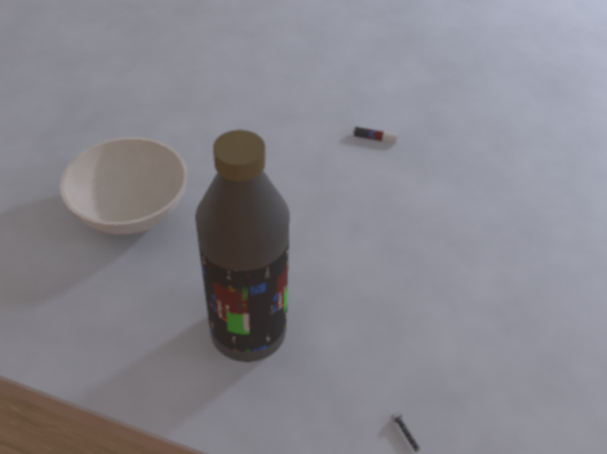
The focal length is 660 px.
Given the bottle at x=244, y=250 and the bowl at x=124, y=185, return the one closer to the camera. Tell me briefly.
The nearer one is the bottle.

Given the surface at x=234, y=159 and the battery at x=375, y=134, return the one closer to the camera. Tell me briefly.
The nearer one is the surface at x=234, y=159.

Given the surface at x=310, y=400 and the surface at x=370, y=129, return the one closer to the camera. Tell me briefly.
The nearer one is the surface at x=310, y=400.

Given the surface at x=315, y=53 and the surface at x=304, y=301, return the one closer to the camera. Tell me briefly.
The nearer one is the surface at x=304, y=301.

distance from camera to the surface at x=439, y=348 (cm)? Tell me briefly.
Maybe 51.9cm.

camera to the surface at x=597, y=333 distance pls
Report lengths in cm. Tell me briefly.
About 53.4cm from the camera.

